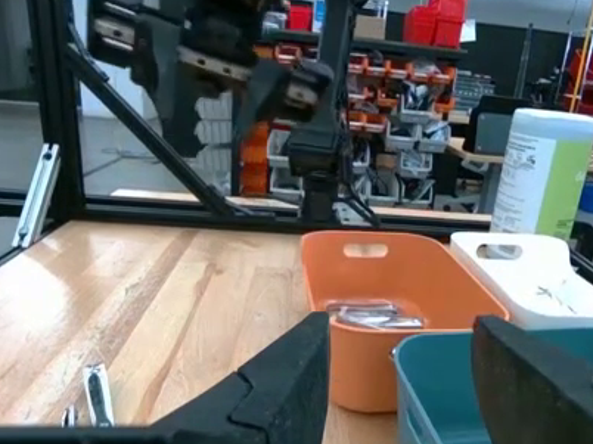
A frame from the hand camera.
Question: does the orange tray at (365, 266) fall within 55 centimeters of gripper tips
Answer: Yep

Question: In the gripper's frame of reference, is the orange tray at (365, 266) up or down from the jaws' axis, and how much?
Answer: 15.2 centimeters down

